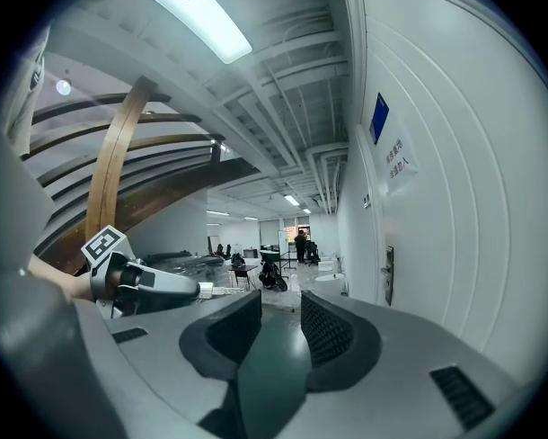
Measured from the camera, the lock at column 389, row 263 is 1.9 ft away.
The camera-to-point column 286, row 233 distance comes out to 15.6 ft.
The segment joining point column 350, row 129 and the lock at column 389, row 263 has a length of 4.1 ft.
